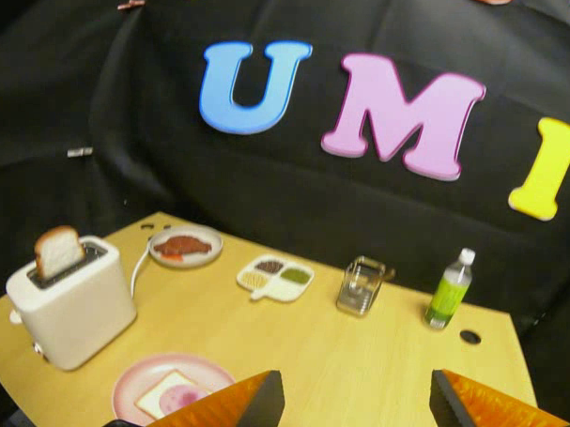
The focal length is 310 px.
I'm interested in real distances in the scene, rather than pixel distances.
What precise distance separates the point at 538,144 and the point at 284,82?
0.673 meters

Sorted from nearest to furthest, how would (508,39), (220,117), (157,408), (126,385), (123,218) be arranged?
1. (157,408)
2. (126,385)
3. (508,39)
4. (220,117)
5. (123,218)

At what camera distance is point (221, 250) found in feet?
2.641

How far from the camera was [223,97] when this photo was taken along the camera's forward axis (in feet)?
2.667

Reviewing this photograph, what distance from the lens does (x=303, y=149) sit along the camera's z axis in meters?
0.780

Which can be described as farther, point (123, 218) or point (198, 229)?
point (123, 218)

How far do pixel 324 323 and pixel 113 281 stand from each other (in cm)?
41.5

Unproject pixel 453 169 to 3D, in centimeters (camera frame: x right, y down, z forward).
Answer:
(39.6, -13.5, 66.0)

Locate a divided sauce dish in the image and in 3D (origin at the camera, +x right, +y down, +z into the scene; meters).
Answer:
(275, 277), at (-0.025, 0.168, 0.704)

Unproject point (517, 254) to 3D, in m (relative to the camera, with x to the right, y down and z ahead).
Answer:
(0.620, 0.113, 0.651)

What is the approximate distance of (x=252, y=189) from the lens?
866mm

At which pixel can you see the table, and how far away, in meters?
(356, 352), 0.499 meters

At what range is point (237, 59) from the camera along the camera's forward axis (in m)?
0.767

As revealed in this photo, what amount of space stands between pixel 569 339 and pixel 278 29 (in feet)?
4.455

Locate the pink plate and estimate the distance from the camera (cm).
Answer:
(136, 385), 36.2 cm

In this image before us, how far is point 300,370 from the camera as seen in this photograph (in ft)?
1.493

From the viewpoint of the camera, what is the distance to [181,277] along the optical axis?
0.691 metres

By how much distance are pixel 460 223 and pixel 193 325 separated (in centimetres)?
67.8

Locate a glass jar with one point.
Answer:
[361, 285]

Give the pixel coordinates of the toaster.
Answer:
(73,307)

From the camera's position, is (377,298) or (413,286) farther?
(413,286)

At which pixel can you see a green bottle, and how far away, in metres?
(449, 289), 0.538 metres

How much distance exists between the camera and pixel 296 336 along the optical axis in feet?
1.763
